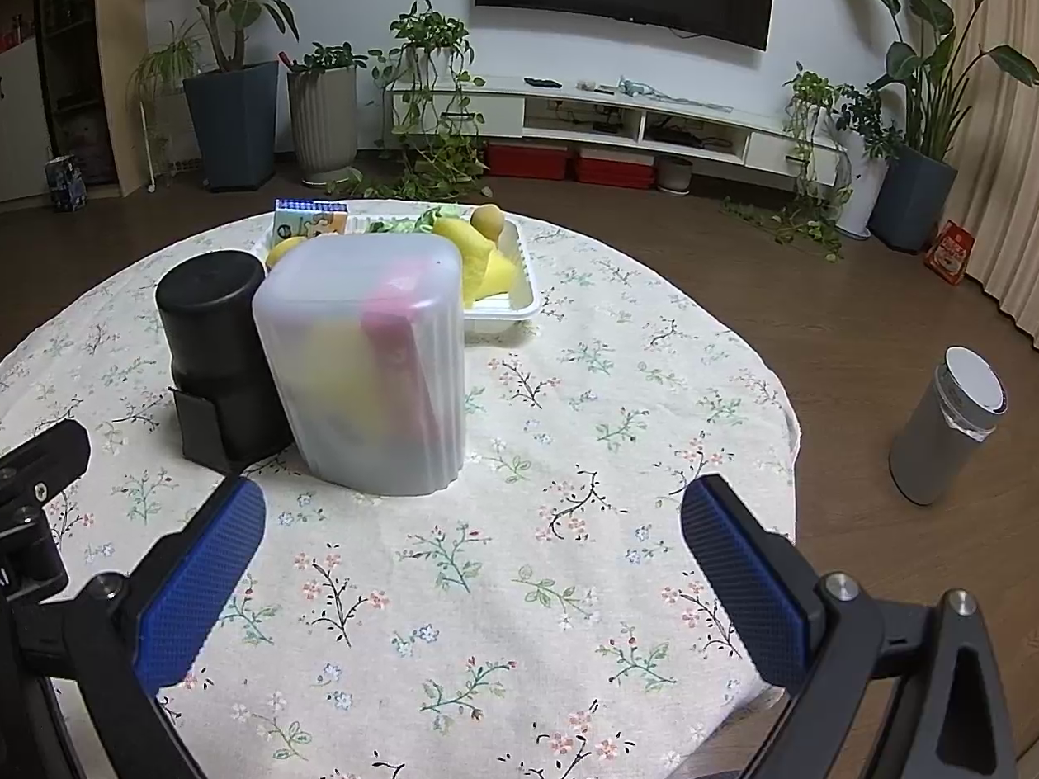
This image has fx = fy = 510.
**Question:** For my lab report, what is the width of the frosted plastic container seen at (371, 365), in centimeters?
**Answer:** About 10.1 centimeters.

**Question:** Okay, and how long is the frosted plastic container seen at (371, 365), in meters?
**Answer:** Approximately 0.149 meters.

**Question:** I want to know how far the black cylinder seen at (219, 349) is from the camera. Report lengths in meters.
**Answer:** Roughly 0.255 meters.

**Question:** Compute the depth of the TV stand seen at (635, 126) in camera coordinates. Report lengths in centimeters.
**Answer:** The depth is 187.6 centimeters.

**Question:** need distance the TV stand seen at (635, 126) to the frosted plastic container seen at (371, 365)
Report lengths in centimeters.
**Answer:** Roughly 199.4 centimeters in a straight line.

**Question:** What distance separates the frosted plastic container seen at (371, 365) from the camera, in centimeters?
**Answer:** 23.6 centimeters.

